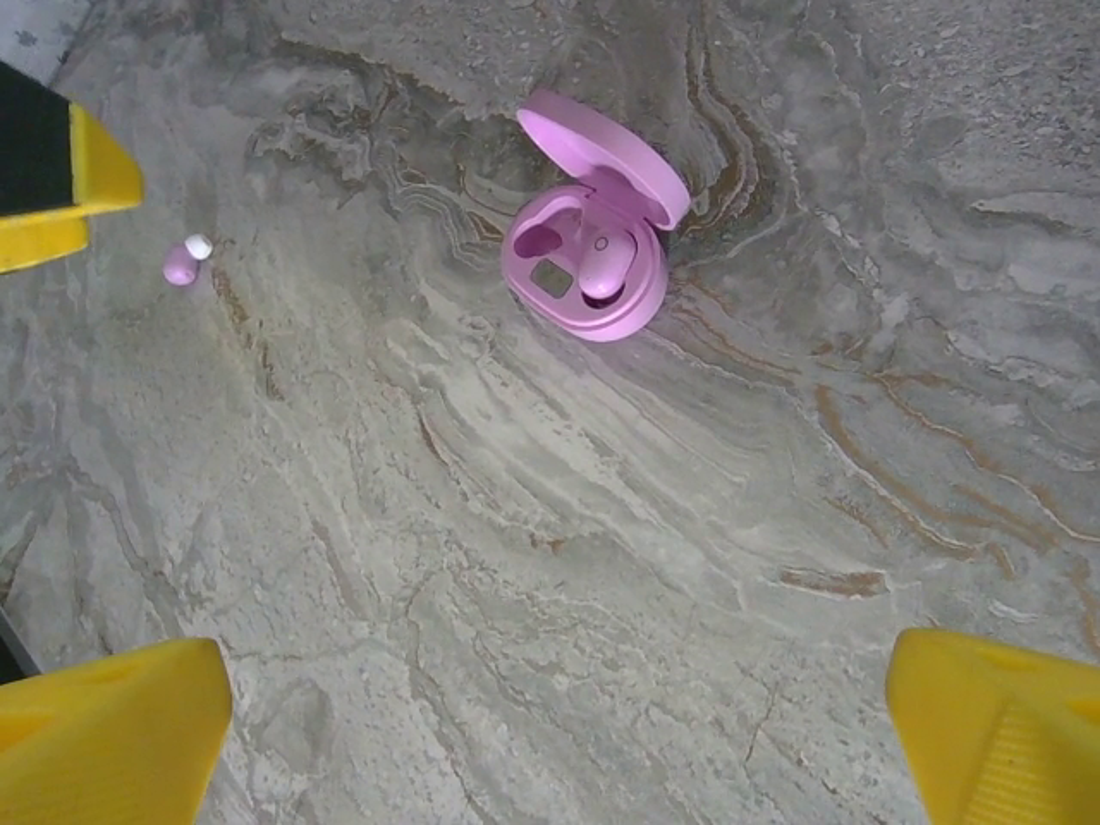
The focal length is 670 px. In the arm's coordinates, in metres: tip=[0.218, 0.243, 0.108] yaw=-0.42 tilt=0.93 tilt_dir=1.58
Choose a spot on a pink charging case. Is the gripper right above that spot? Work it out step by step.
Pink charging case: at (593, 250)
Where the gripper would land: (735, 668)
Offset right in the image ~ -0.020 m
Offset up in the image ~ 0.113 m
Image right, in the arm's axes = (cos(yaw), sin(yaw)) = (cos(-0.42), sin(-0.42)) = (0.913, -0.408)
Image up, in the arm's axes = (-sin(yaw), cos(yaw)) = (0.408, 0.913)
Move = offset right * image right + offset up * image up = -0.020 * (0.913, -0.408) + 0.113 * (0.408, 0.913) = (0.028, 0.111) m
New position = tip + move = (0.218, 0.243) + (0.028, 0.111) = (0.246, 0.354) m
Distance to move = sqrt(0.028**2 + 0.111**2) = 0.114 m
Lined up (within 0.02 m)? 0.114 >= 0.02, so no
